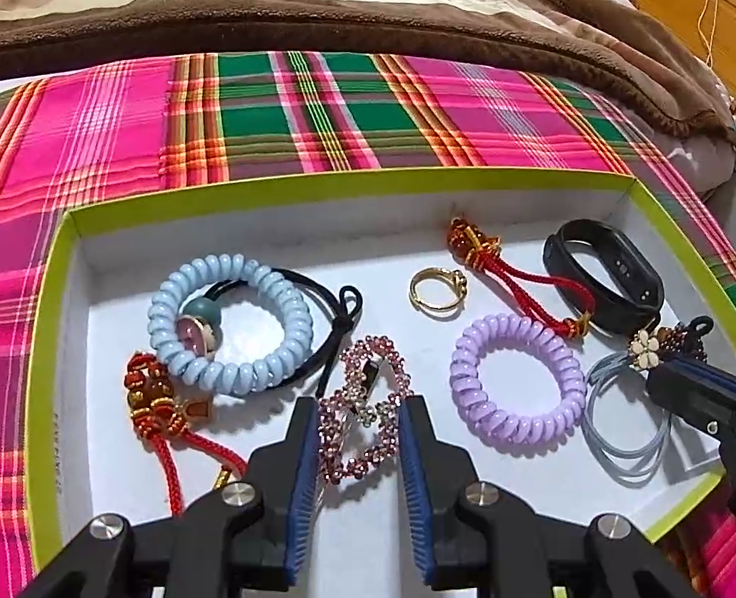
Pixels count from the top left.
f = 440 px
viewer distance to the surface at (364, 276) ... 6.6 inches
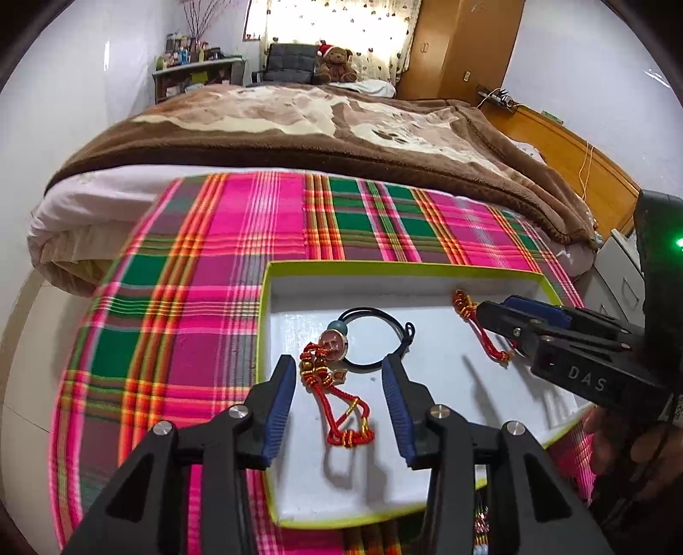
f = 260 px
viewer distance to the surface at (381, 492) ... 4.4 inches
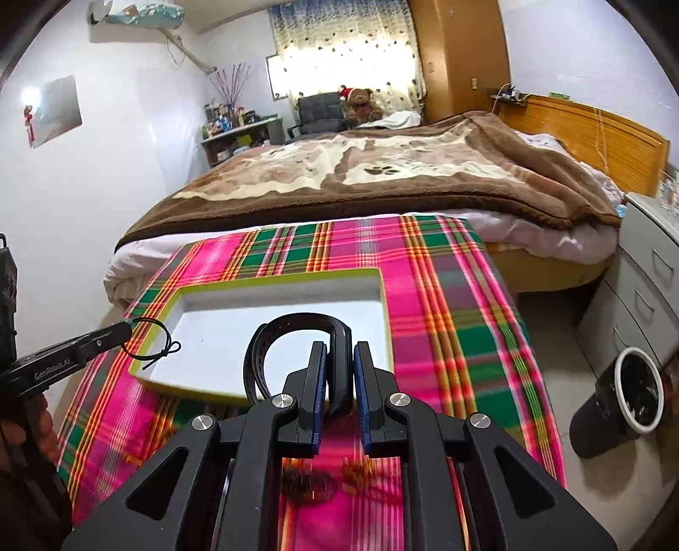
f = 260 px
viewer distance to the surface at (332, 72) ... 76.2 inches
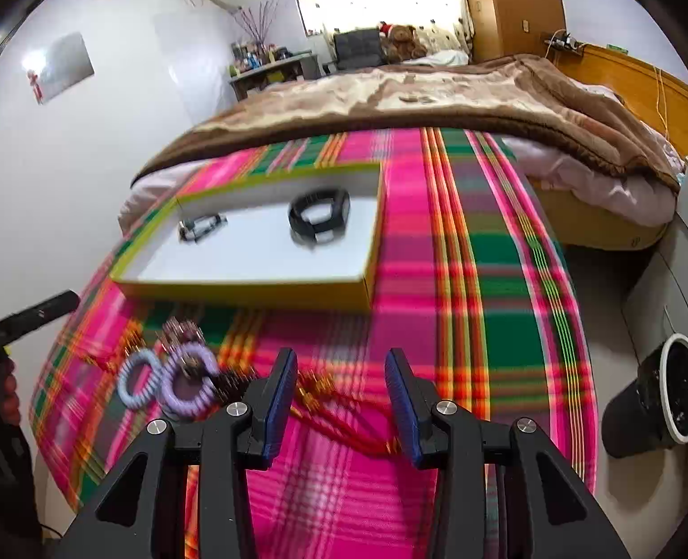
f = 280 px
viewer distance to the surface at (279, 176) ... 10.8 inches
